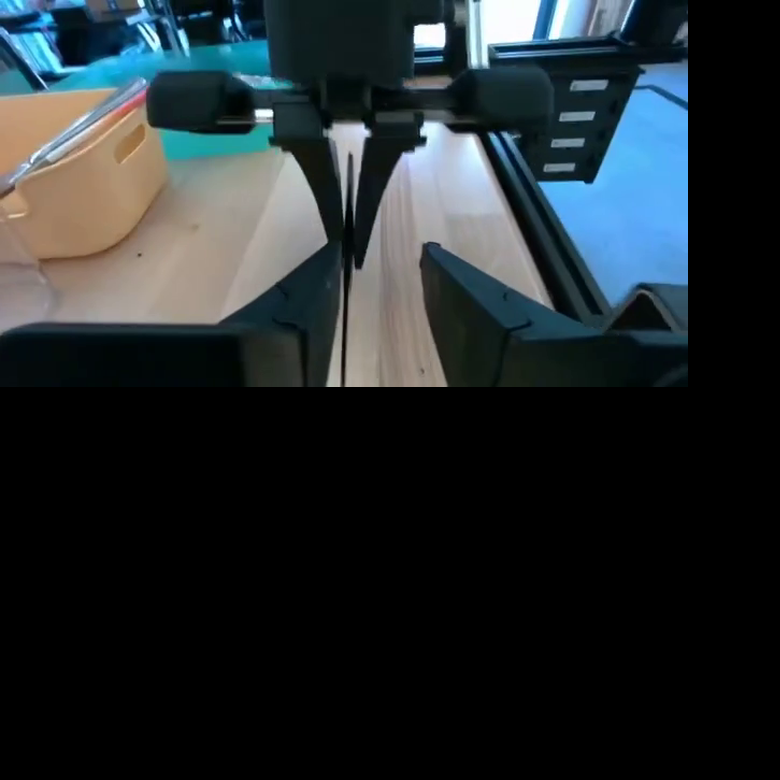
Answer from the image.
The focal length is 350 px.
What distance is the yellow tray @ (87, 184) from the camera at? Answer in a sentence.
The range from the camera to the yellow tray @ (87, 184) is 0.224 m.
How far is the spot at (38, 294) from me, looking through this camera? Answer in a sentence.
The estimated depth of the spot at (38, 294) from the camera is 0.233 m.
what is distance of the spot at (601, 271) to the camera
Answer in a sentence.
Looking through the camera, the spot at (601, 271) is about 1.207 m away.
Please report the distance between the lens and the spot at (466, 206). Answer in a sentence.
The spot at (466, 206) appears at a camera distance of 0.269 m.
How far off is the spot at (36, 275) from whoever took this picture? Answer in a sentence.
The scene depth at the spot at (36, 275) is 0.247 m.
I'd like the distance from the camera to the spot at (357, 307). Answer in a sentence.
The image puts the spot at (357, 307) at a depth of 0.204 m.
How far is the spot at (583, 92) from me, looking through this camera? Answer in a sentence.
The distance from the camera to the spot at (583, 92) is 0.477 m.
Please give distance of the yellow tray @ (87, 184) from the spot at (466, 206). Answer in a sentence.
The yellow tray @ (87, 184) and the spot at (466, 206) sit about 0.265 m from each other.
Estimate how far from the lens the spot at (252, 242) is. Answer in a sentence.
The camera is separated from the spot at (252, 242) by 0.256 m.
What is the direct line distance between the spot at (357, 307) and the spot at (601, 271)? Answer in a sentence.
As the crow flies, the spot at (357, 307) to the spot at (601, 271) is 1.353 m.
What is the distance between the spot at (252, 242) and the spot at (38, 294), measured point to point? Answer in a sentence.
The straight-line distance between the spot at (252, 242) and the spot at (38, 294) is 0.145 m.
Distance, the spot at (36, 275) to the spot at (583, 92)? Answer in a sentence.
From the spot at (36, 275) to the spot at (583, 92) it is 0.629 m.
